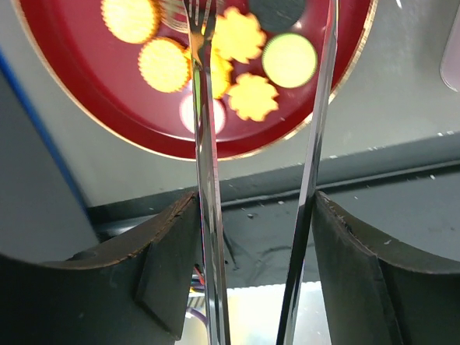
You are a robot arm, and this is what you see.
So is the red plate @ (96, 66) left of the fingers, or right of them? Reply in plain English. The answer is left.
From the wrist camera view, how far is the orange flower cookie @ (251, 100) from the fingertips (inches)? Reply in plain English. The gap is 5.5 in.
After going 4 in forward, am I still short of the red plate @ (96, 66)? Answer yes or no. Yes.
